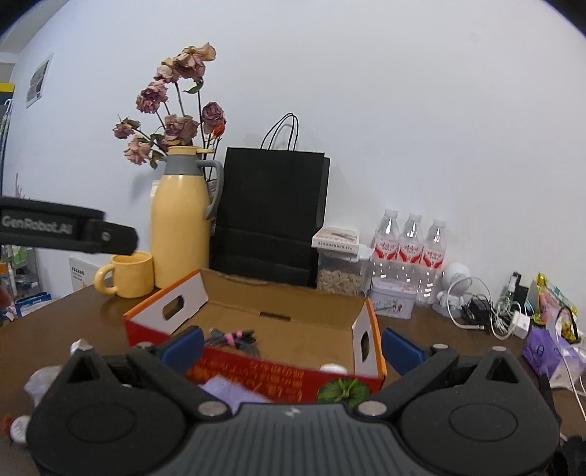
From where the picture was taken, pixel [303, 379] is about 0.274 meters away.
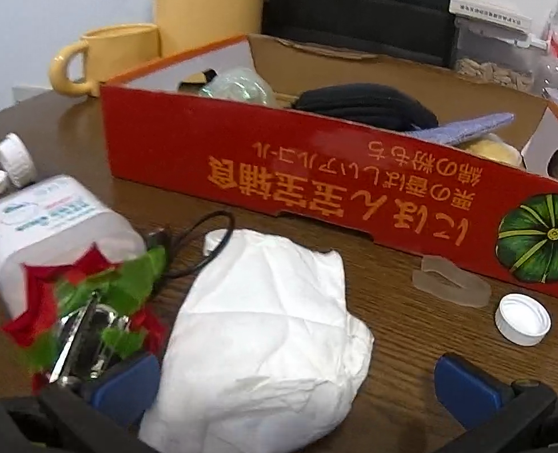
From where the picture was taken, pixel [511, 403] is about 0.074 meters away.
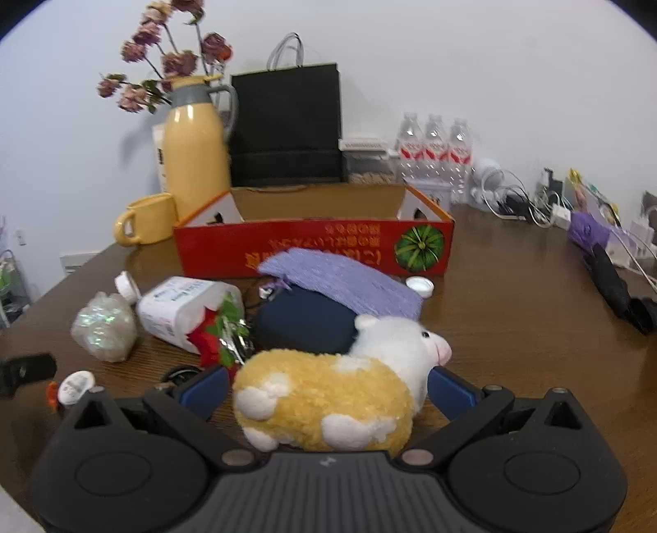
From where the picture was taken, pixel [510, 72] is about 0.527 meters away.
